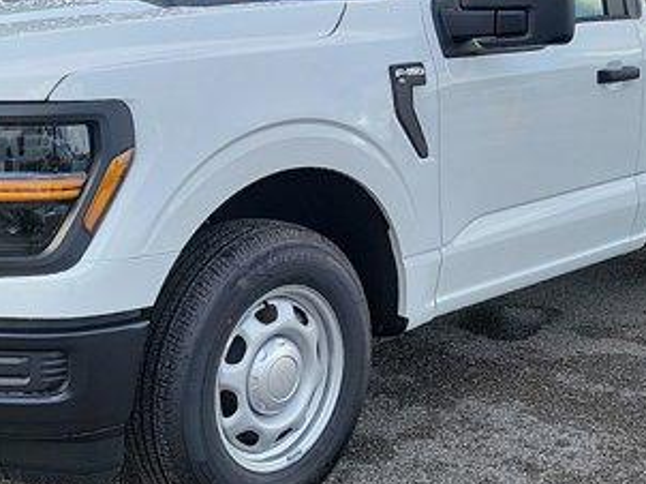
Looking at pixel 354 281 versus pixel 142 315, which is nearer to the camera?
pixel 142 315

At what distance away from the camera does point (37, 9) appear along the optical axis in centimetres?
361

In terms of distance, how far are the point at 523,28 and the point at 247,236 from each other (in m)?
1.04

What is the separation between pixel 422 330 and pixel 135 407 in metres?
2.37

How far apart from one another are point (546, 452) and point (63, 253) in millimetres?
1827

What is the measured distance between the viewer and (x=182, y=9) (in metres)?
3.36

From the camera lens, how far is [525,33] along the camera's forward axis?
3.54 metres

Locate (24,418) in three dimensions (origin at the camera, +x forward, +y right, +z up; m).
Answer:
(2.80, -0.68, -0.40)

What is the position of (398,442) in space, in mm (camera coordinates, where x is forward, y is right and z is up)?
(3948, 239, -632)

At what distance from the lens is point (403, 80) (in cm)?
351

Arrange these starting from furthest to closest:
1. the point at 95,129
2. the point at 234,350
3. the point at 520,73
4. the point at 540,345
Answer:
the point at 540,345 > the point at 520,73 > the point at 234,350 > the point at 95,129

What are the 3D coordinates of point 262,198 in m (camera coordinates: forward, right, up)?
(3.43, -0.17, 0.12)

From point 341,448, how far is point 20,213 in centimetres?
124

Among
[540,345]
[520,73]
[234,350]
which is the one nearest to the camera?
[234,350]

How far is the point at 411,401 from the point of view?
14.2ft

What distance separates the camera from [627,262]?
6.62 meters

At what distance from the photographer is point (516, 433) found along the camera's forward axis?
4.05 meters

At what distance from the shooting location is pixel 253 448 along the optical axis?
334cm

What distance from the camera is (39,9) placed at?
11.8ft

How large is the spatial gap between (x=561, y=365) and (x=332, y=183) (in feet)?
5.66

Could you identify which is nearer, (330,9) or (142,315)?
(142,315)

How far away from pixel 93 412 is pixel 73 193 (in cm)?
51

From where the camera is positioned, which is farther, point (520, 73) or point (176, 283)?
point (520, 73)
